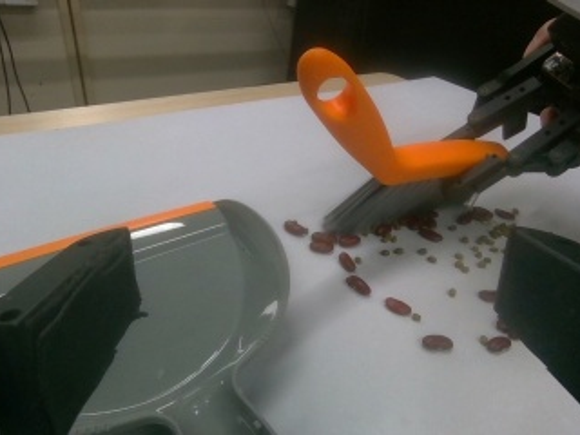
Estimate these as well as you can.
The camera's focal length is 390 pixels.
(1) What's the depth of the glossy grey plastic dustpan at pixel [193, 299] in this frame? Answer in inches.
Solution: Roughly 8.5 inches from the viewpoint.
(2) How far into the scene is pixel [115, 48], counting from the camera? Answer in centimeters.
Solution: That's 133.8 centimeters.
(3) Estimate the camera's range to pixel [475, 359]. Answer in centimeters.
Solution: 21.1 centimeters, roughly.
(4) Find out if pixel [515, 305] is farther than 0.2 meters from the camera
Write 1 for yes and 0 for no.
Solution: 0
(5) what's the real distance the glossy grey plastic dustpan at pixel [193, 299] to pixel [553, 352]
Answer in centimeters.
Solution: approx 17.6 centimeters
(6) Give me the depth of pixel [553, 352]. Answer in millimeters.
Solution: Somewhere near 76 millimeters.
